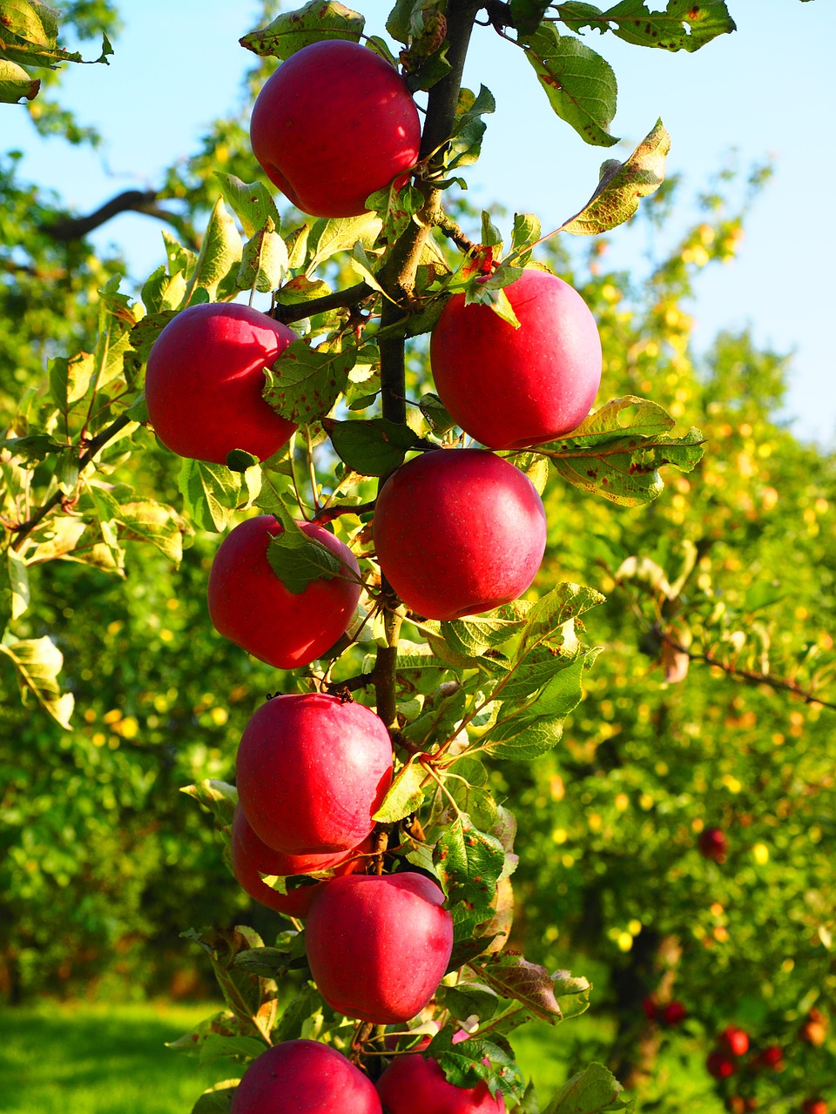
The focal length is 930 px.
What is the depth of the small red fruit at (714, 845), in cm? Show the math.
Endpoints: (716, 827), (716, 863)
True span ≈ 12.9 cm
Apparent span = 863 − 827 = 36 px
Depth = focal length × true span ÷ apparent span = 930 × 12.9 ÷ 36 = 333.2 cm
